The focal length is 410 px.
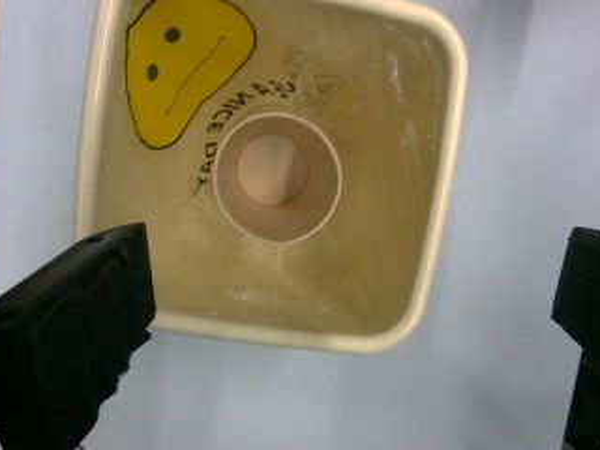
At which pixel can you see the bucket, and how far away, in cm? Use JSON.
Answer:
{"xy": [405, 310], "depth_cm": 18.3}

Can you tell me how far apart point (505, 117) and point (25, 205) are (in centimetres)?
38.7

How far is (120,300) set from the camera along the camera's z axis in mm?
82

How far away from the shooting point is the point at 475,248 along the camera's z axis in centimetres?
32.8

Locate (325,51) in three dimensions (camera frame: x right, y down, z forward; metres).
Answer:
(0.013, -0.091, 0.211)

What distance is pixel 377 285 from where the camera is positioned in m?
0.21

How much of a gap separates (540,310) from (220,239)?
26.9cm

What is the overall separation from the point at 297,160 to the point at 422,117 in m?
0.12

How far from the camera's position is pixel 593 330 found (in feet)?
0.26

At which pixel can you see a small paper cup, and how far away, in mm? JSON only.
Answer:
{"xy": [278, 190], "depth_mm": 301}

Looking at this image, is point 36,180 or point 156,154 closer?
point 156,154

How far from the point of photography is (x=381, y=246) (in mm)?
223

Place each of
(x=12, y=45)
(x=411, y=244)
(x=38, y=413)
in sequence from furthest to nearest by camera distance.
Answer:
(x=12, y=45) → (x=411, y=244) → (x=38, y=413)

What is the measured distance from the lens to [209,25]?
0.19m

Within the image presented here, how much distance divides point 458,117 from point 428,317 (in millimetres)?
203

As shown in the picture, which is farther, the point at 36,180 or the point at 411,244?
the point at 36,180

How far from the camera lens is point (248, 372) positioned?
1.097 ft

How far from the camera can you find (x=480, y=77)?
317mm

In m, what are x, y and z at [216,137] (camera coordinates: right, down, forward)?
(-0.053, -0.056, 0.263)
